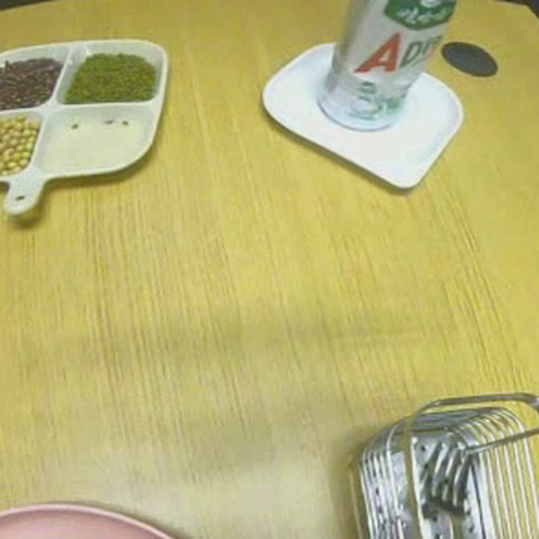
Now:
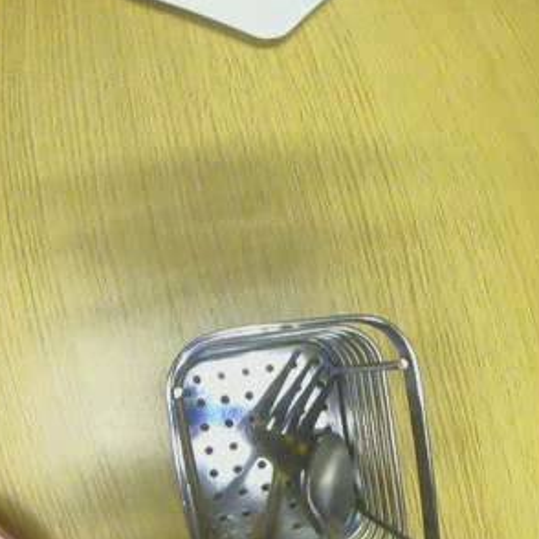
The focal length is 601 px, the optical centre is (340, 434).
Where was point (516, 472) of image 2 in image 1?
out of view
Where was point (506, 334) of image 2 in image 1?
out of view
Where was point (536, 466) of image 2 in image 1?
out of view
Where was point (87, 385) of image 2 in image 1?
[278, 457]
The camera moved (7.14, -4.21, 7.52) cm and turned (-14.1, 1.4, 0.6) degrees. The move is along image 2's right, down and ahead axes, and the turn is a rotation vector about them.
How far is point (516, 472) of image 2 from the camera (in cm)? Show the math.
In image 1: out of view, so can't triangulate
Depth by eye ≈ 31.3 cm
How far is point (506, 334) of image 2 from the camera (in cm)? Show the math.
In image 1: out of view, so can't triangulate
Depth by eye ≈ 30.8 cm
